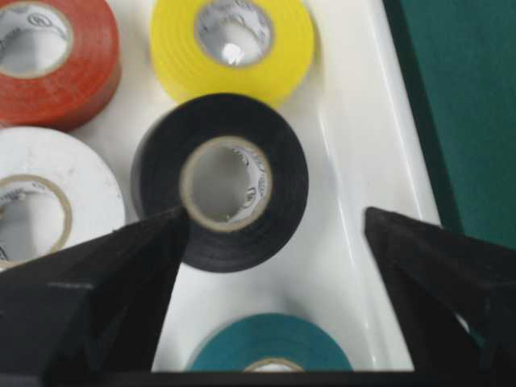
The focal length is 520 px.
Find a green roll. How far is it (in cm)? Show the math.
Pixel: (270, 347)
Edges: (204, 342), (335, 342)
Size in pixels = 335 - 204 = 131 px
True size ≈ 5.3 cm
Distance from the camera = focal length * true size / size in pixels = 520 * 5.3 / 131 = 21.0 cm
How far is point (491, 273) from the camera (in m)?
0.092
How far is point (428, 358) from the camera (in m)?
0.115
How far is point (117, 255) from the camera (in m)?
0.107
